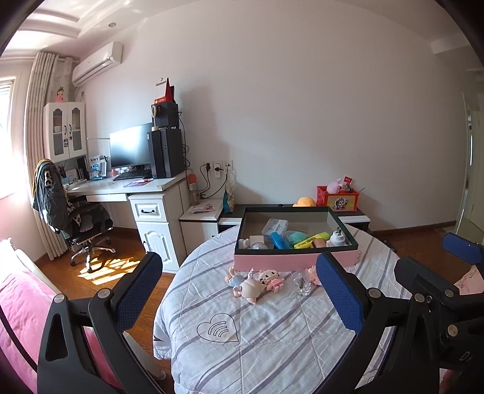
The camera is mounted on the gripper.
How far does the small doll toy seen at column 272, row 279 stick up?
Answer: 2.2 cm
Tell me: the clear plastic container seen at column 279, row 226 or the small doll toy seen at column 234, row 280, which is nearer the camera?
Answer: The small doll toy
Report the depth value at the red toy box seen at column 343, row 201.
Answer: 131.3 cm
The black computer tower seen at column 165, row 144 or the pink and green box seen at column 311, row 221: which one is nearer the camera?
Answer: The pink and green box
